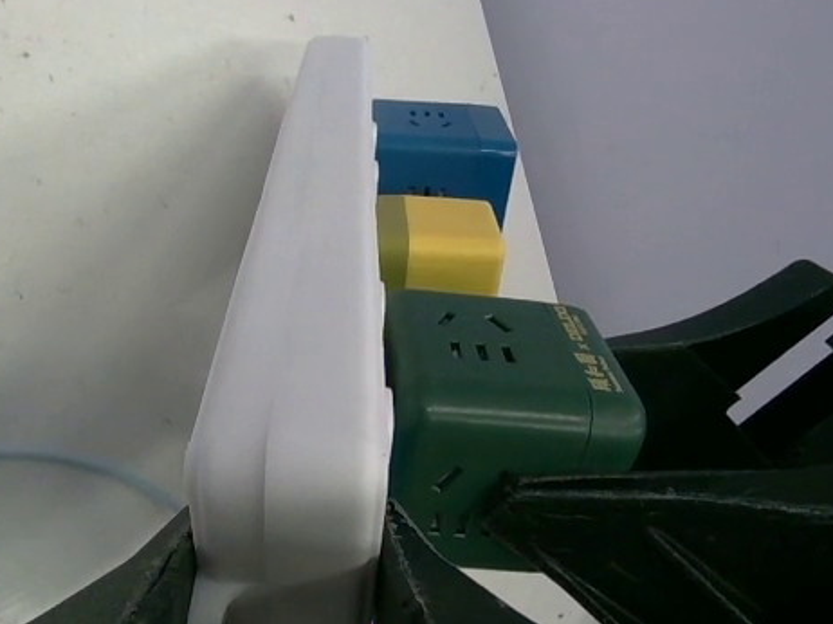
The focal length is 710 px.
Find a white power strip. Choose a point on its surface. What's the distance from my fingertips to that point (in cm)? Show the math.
Where the fingertips would meet: pixel (295, 506), depth: about 14.8 cm
White power strip: pixel (303, 312), depth: about 13.3 cm
Forward = object depth - fingertip depth = 13.3 - 14.8 = -1.5 cm
Right of the fingertips: about 0.2 cm
Down from the fingertips: about -3.9 cm
Straight-line distance = sqrt(forward^2 + right^2 + down^2) = sqrt((-1.5)^2 + 0.2^2 + (-3.9)^2) = 4.2 cm
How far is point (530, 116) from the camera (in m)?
0.658
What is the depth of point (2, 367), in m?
0.235
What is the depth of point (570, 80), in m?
0.629
